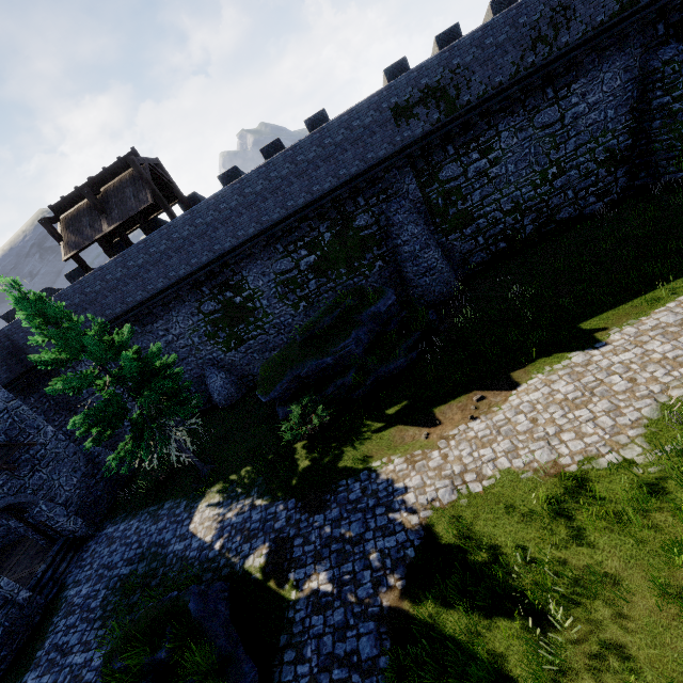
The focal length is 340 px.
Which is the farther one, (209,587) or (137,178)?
(137,178)

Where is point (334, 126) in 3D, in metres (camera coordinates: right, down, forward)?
(-0.32, -9.99, 15.86)

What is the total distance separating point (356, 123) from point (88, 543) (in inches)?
942

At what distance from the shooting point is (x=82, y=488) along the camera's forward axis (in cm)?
1808

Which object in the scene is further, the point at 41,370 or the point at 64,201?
the point at 41,370

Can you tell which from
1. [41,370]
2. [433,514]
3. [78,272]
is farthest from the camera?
[78,272]

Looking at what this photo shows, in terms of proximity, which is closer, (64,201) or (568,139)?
(568,139)

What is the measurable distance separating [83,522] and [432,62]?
2738 cm

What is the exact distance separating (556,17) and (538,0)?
107 centimetres

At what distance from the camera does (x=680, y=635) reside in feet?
17.6

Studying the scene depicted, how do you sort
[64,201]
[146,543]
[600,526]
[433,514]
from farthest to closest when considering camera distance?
[64,201] → [146,543] → [433,514] → [600,526]

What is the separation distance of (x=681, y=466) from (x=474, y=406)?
5.22 meters

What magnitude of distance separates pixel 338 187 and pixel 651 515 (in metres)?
16.4

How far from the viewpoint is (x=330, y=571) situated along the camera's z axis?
927 centimetres

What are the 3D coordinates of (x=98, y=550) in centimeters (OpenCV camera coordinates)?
(-1115, 958, 1568)

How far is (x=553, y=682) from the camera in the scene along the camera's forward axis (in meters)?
5.73

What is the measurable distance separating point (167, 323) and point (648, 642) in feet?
72.9

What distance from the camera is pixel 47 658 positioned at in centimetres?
1171

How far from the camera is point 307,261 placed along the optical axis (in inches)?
754

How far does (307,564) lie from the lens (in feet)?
31.9

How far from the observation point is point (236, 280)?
19.4m

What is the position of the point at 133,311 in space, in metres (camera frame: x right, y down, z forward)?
(-11.90, -1.74, 19.58)

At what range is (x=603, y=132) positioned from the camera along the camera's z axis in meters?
17.0
